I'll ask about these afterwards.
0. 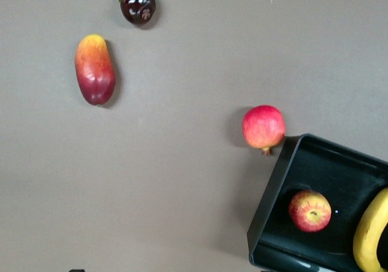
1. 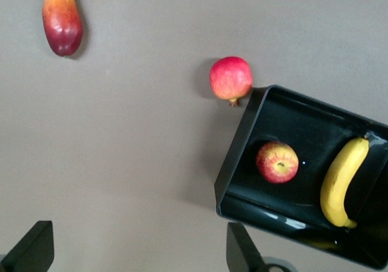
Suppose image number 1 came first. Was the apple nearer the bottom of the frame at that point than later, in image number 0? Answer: no
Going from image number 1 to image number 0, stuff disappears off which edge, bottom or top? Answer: bottom
